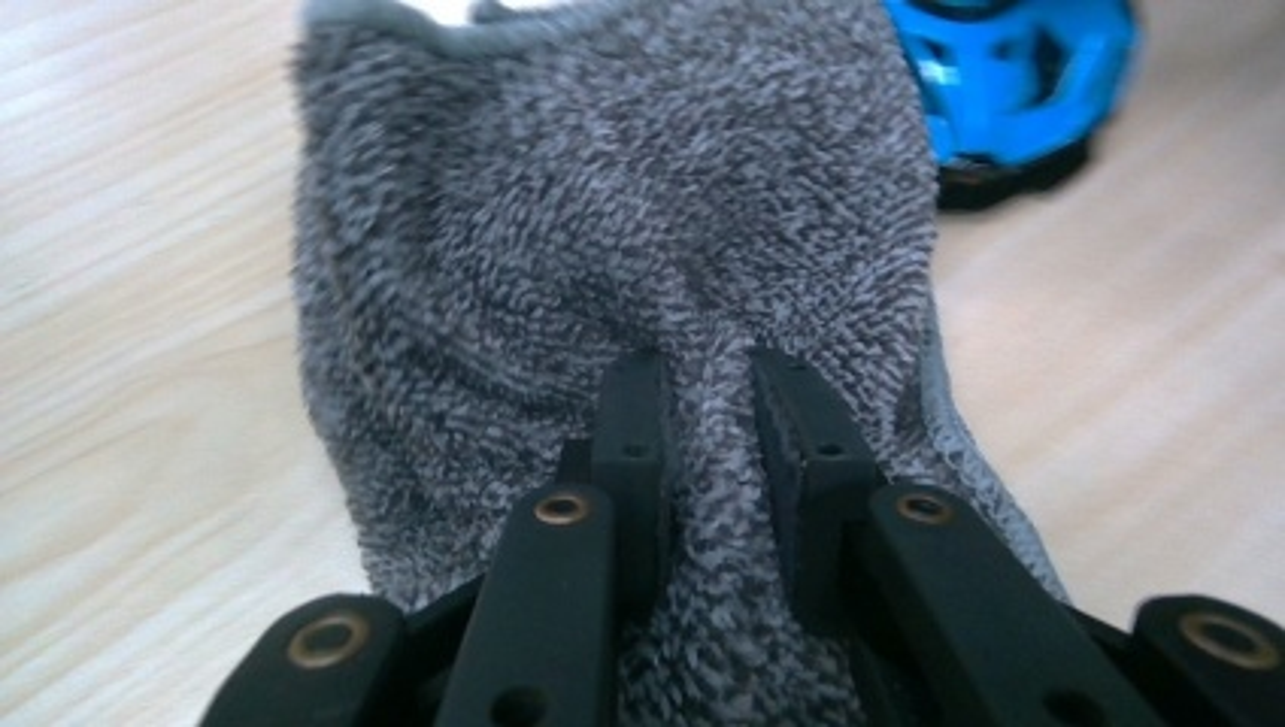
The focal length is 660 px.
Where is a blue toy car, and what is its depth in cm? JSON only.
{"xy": [1019, 62], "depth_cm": 13.1}
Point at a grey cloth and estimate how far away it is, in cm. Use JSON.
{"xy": [613, 177], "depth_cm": 9.7}
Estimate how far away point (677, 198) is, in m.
0.098
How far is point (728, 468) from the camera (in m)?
0.085
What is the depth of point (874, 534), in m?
0.065
